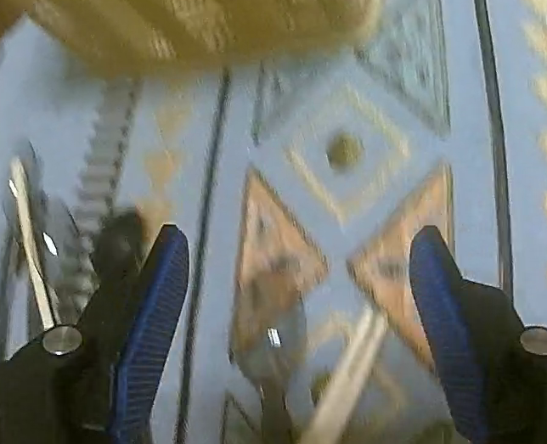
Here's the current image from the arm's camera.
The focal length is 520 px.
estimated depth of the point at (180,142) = 26.1 centimeters.
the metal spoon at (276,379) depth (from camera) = 20.5 centimeters.
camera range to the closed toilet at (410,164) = No closed toilet in view.
